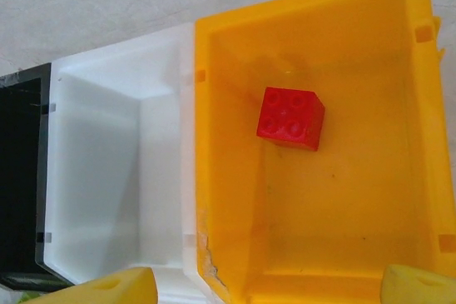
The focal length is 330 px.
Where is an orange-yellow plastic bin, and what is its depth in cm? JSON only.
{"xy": [302, 229], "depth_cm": 22.9}
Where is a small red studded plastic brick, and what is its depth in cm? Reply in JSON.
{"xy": [291, 117], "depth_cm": 20.0}
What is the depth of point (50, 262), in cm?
21.7
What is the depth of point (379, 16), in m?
0.167
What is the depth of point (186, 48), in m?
0.188
